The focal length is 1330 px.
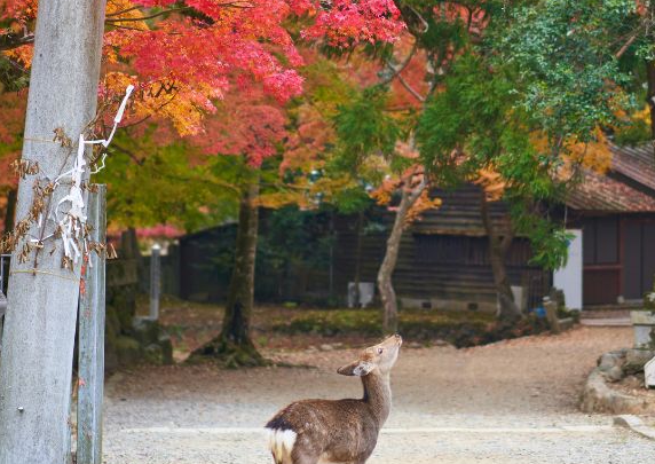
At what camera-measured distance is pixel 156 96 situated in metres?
10.3

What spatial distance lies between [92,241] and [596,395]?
10813 millimetres

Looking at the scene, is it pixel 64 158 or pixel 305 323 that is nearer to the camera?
pixel 64 158

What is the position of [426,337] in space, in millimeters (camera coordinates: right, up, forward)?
(2260, -2388, 30357)

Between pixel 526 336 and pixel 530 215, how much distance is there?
363 centimetres

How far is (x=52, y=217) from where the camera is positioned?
8.57 m

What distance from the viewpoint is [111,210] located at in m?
21.5

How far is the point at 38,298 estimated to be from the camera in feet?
28.1

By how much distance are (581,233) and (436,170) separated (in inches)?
469

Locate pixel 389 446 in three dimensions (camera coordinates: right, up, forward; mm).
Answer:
(674, -2287, 14399)

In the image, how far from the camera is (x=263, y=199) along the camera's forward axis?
25.0 metres

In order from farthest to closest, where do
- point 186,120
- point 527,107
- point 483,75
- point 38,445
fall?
1. point 483,75
2. point 527,107
3. point 186,120
4. point 38,445

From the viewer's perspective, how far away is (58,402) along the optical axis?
28.3ft

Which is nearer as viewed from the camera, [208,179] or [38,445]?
[38,445]

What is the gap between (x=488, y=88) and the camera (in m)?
19.3

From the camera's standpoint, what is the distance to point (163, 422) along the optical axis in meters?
17.0

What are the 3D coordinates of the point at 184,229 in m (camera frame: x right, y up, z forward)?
(-3.35, 0.07, 31.52)

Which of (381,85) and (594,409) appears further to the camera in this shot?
(381,85)

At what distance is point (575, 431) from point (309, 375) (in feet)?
27.4

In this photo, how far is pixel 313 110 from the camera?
80.1ft

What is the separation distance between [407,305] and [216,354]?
36.0 feet

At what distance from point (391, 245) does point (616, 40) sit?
11.5m

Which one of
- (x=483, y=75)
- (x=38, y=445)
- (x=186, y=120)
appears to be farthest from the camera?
(x=483, y=75)
